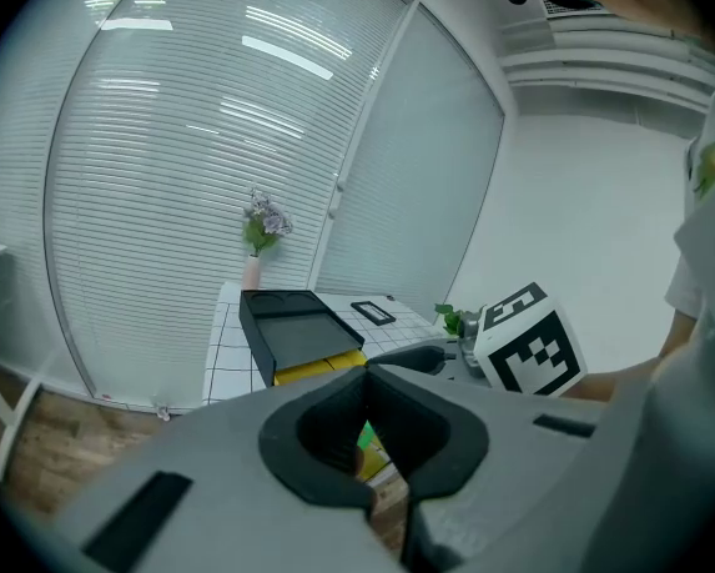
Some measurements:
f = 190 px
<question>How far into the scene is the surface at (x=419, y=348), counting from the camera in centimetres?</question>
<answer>19.9 centimetres</answer>
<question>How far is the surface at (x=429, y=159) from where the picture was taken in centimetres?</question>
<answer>80.9 centimetres</answer>
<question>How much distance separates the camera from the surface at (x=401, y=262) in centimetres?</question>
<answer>99.4 centimetres</answer>
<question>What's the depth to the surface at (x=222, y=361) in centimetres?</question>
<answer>30.9 centimetres</answer>
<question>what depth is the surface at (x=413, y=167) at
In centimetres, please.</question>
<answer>78.9 centimetres</answer>
